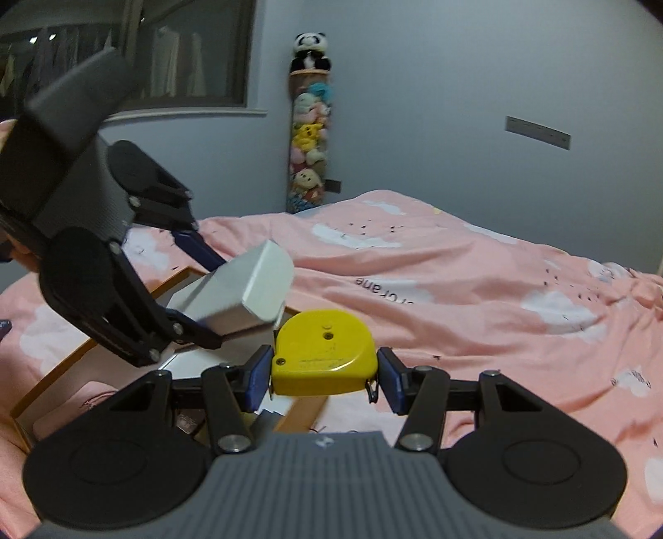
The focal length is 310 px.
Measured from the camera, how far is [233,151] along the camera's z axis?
1635 millimetres

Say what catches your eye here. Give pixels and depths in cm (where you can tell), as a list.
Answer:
- pink bedspread (477, 299): 51.1 cm
- white box (245, 297): 17.2 cm
- wooden-framed tray (54, 373)
- yellow tape measure (325, 359): 12.5 cm

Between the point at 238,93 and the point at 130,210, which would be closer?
the point at 130,210

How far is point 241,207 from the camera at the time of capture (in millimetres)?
1851

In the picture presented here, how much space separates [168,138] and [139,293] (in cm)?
146.8

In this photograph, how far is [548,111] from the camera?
1.238m

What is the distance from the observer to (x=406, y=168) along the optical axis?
182.9cm

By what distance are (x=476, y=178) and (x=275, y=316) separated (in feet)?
5.966

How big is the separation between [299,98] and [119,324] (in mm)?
2036

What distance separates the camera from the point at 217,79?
1.436 metres

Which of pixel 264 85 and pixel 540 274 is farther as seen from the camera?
pixel 264 85

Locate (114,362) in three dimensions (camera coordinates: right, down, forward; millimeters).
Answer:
(-247, 97, 285)

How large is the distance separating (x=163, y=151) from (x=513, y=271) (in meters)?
1.499

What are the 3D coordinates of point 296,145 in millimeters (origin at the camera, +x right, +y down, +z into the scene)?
(-210, -888, 1926)

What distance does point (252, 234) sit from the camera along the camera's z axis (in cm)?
66.1

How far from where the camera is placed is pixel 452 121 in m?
1.565

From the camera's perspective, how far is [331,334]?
13.8cm

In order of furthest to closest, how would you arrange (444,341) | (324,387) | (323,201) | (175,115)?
(323,201) > (175,115) > (444,341) > (324,387)
